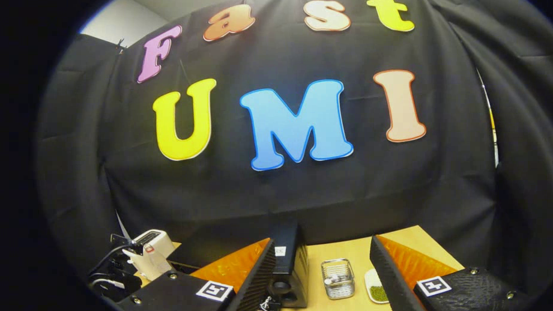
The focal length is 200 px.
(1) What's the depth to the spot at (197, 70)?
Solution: 646 mm
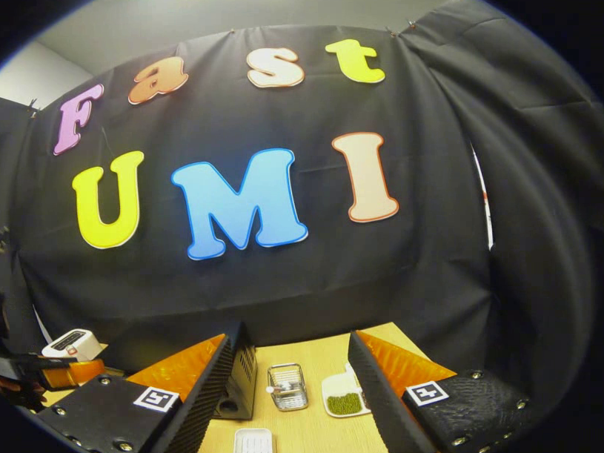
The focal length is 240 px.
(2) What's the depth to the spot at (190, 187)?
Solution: 592 mm
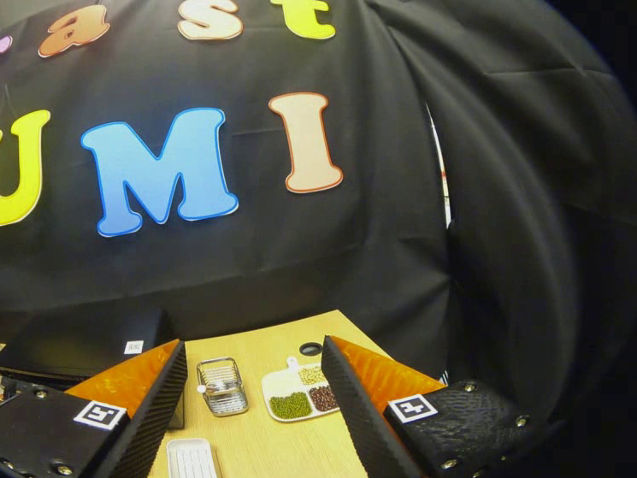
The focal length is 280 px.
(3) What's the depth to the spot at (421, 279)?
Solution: 771 mm
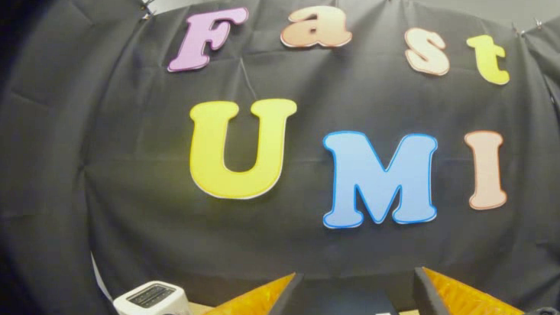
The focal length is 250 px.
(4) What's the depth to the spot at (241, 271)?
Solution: 680 mm
